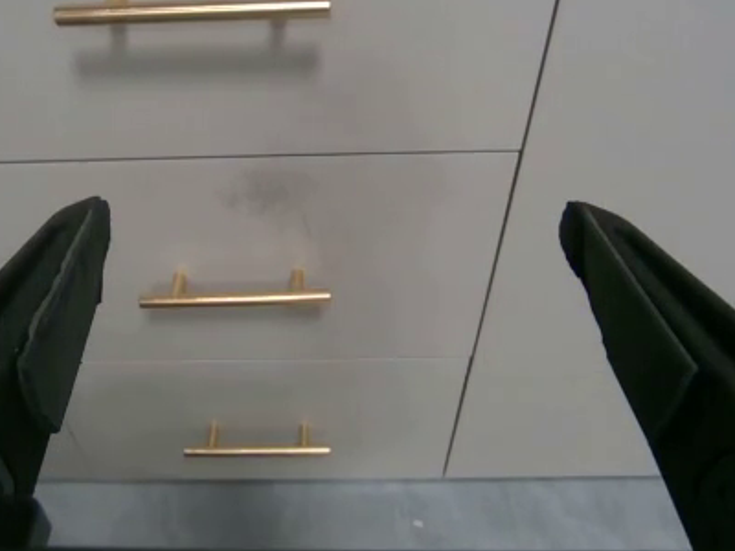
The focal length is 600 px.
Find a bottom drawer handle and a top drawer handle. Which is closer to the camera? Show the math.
Bottom drawer handle: at (271, 450), depth ≈ 65.8 cm
Top drawer handle: at (283, 6), depth ≈ 33.2 cm
Comparison: 33.2 < 65.8
Answer: top drawer handle
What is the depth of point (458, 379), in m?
0.628
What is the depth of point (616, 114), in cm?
41.2
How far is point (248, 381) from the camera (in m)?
0.622
